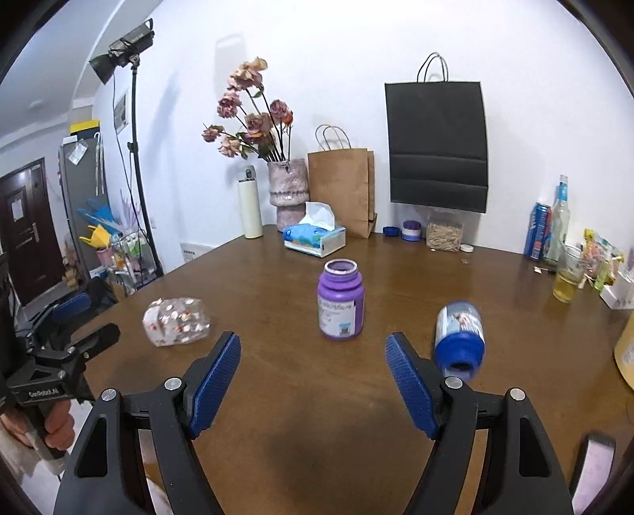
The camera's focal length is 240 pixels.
Find a tissue box and give the pixel.

(315, 236)

Point to the purple bottle, then give the depth in centimetres.

(341, 303), 29.3 centimetres

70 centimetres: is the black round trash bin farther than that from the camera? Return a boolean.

no black round trash bin in this image

Point to a blue bottle.

(460, 337)

